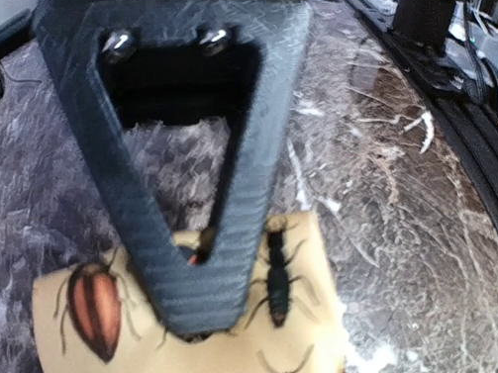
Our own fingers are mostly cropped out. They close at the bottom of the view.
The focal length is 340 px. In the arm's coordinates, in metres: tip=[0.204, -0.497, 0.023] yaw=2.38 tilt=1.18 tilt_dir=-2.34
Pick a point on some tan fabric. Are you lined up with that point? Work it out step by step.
Tan fabric: at (226, 356)
Where the gripper would land if lowered vertically: (218, 364)
Error right in the image: about 0.000 m
Error up in the image: about -0.008 m, after correcting for the viewing angle (in raw pixels, the point is above the landing spot)
Image right, in the arm's axes = (cos(yaw), sin(yaw)) = (cos(2.38), sin(2.38)) = (-0.724, 0.690)
Image up, in the arm's axes = (-sin(yaw), cos(yaw)) = (-0.690, -0.724)
Move = error right * image right + error up * image up = 0.000 * (-0.724, 0.690) + (-0.008) * (-0.690, -0.724) = (0.006, 0.006) m
Target = tip + move = (0.204, -0.497) + (0.006, 0.006) = (0.210, -0.491) m
Length of the move = sqrt(0.006^2 + 0.006^2) = 0.008 m
Lined up (within 0.02 m)? 0.008 < 0.02, so yes
